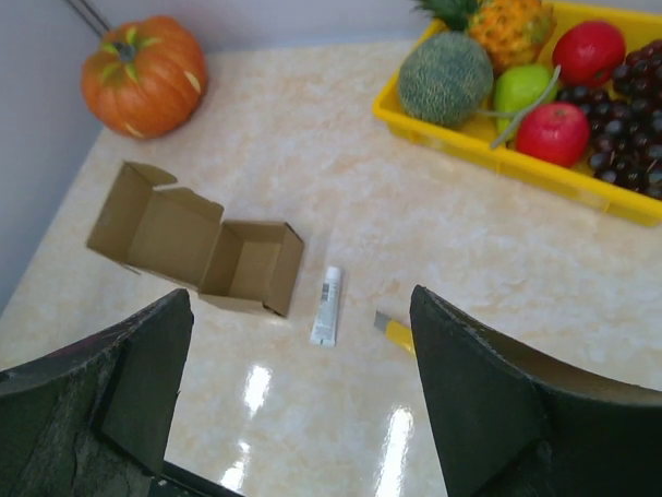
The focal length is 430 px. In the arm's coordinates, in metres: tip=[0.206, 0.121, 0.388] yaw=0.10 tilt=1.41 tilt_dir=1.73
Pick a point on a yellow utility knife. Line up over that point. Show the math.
Yellow utility knife: at (394, 330)
Where the gripper would land: (425, 423)
Gap right in the image ≈ -0.021 m
Gap up in the image ≈ 0.100 m
Image right, in the arm's axes = (cos(yaw), sin(yaw)) = (cos(0.10), sin(0.10)) = (0.995, 0.100)
Image up, in the arm's axes = (-sin(yaw), cos(yaw)) = (-0.100, 0.995)
Move = gap right · image right + gap up · image up = -0.021 · (0.995, 0.100) + 0.100 · (-0.100, 0.995) = (-0.031, 0.097) m
Goal = tip + move = (0.206, 0.121) + (-0.031, 0.097) = (0.175, 0.218) m
Distance to move = √((-0.031)² + 0.097²) = 0.102 m
Lined up before moving (within 0.02 m)? 0.102 ≥ 0.02, so no
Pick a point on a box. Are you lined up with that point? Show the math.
Box: at (156, 228)
Where the gripper would land: (425, 423)
Gap right in the image ≈ -0.282 m
Gap up in the image ≈ 0.216 m
Image right, in the arm's axes = (cos(yaw), sin(yaw)) = (cos(0.10), sin(0.10)) = (0.995, 0.100)
Image up, in the arm's axes = (-sin(yaw), cos(yaw)) = (-0.100, 0.995)
Move = gap right · image right + gap up · image up = -0.282 · (0.995, 0.100) + 0.216 · (-0.100, 0.995) = (-0.302, 0.187) m
Goal = tip + move = (0.206, 0.121) + (-0.302, 0.187) = (-0.096, 0.308) m
Distance to move = √((-0.302)² + 0.187²) = 0.355 m
Lined up (within 0.02 m)? 0.355 ≥ 0.02, so no
